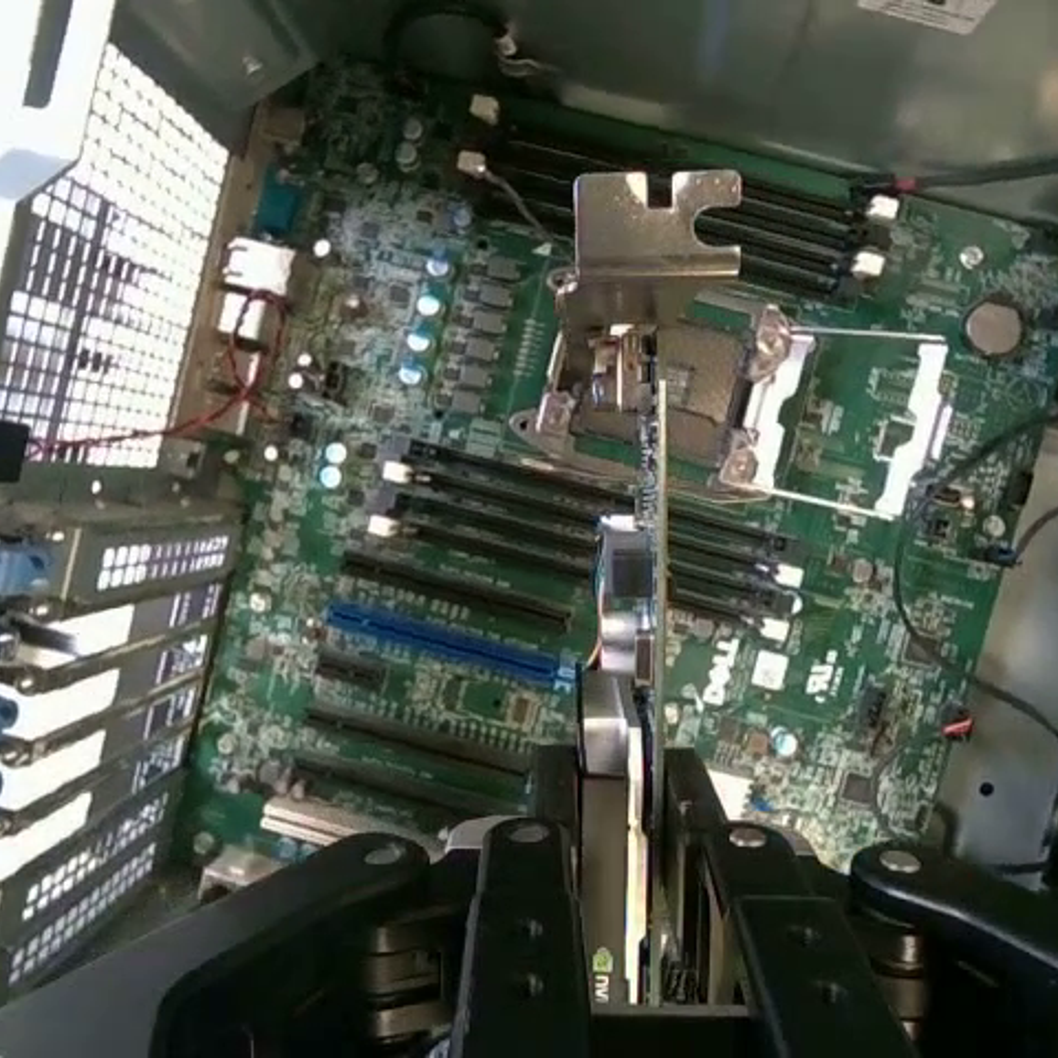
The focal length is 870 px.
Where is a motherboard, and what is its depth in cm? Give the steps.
Position in the image: (408, 640)
Endpoints: (233, 452), (992, 602)
Size in pixels = sqrt((992 - 233)^2 + (602 - 452)^2) = 774 px
Physical size: about 29.3 cm
Depth = focal length * physical size / size in pixels = 870 * 29.3 / 774 = 32.9 cm
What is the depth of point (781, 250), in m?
0.317
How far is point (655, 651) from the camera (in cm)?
14.5
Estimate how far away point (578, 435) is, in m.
0.326
